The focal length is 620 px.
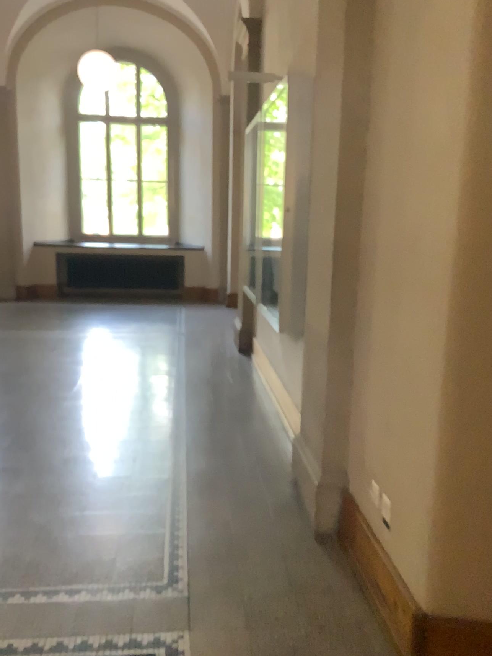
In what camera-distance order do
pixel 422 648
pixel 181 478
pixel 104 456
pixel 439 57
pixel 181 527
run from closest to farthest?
pixel 439 57, pixel 422 648, pixel 181 527, pixel 181 478, pixel 104 456

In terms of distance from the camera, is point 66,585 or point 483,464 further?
point 66,585

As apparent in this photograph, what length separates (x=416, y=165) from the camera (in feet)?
6.45

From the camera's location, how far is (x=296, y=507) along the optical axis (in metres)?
3.03

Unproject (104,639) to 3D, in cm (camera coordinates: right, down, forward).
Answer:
(-47, 104, 206)

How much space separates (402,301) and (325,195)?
81 centimetres

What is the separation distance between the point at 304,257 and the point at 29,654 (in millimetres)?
2168

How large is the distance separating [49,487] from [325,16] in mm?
2589

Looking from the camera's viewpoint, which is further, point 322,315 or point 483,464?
point 322,315

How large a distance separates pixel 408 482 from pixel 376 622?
0.53 meters

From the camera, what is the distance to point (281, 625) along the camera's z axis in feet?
7.00

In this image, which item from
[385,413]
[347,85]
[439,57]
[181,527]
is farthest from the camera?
[181,527]

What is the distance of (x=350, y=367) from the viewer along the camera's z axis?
105 inches

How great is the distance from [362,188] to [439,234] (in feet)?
2.53

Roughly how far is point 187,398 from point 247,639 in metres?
2.73

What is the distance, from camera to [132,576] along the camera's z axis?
2408 mm

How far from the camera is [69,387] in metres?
4.94

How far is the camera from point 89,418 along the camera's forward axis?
4204mm

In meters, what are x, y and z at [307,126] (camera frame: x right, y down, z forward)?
(0.32, -1.05, 3.20)

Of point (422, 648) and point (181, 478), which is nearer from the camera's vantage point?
point (422, 648)

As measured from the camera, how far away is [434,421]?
184cm

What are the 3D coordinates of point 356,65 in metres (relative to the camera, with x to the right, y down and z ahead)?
(0.44, -1.05, 2.49)

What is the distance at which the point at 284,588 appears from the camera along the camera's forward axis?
2358 millimetres
